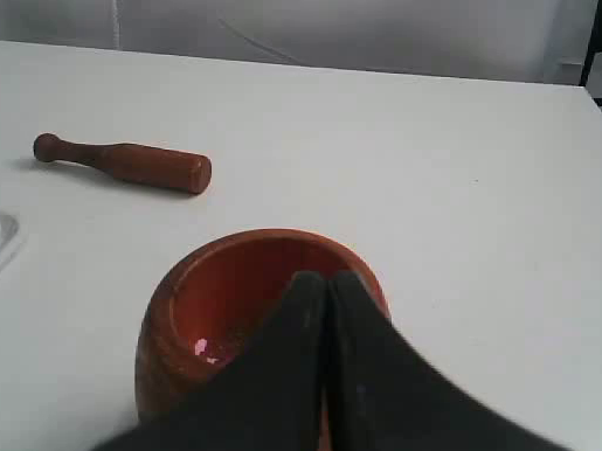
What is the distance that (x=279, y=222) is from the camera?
17.20 inches

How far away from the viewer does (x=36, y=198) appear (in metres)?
0.45

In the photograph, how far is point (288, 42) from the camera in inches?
29.46

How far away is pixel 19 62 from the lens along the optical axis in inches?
25.66

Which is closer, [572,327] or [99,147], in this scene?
[572,327]

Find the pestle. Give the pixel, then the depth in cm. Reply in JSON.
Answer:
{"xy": [124, 162], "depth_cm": 46.0}

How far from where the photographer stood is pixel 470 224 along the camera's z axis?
1.456ft

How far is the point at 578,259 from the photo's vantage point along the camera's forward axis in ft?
1.36

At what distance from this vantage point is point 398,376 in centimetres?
7.7

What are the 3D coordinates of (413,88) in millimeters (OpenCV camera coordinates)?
(129, -157, 648)

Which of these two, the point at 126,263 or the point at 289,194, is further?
the point at 289,194

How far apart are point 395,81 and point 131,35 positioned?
1.165ft

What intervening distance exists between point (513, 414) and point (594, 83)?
876 mm

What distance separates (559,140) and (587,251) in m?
0.18

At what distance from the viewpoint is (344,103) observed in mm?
607

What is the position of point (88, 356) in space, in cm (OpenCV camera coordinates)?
(-11.8, 7.3, 33.4)

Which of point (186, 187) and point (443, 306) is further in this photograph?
point (186, 187)

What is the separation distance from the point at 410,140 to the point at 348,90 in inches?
4.82
